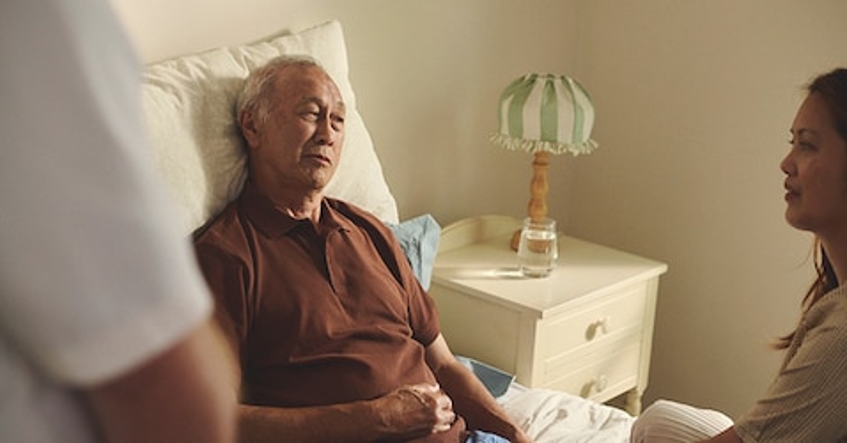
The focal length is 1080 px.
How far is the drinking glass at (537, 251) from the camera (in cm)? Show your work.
Endpoints: (529, 217), (529, 277)
True size ≈ 13.2 cm
Apparent size = 277 - 217 = 60 px
Depth = focal length × true size / apparent size = 1080 × 13.2 / 60 = 237.6 cm
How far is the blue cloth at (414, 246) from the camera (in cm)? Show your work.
Endpoints: (392, 223), (428, 290)
True size ≈ 14.7 cm
Apparent size = √((428 - 392)² + (290 - 223)²) = 76 px
Depth = focal length × true size / apparent size = 1080 × 14.7 / 76 = 208.9 cm
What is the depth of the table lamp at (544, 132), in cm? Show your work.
Endpoints: (541, 73), (541, 222)
True size ≈ 33.5 cm
Apparent size = 222 - 73 = 149 px
Depth = focal length × true size / apparent size = 1080 × 33.5 / 149 = 242.8 cm
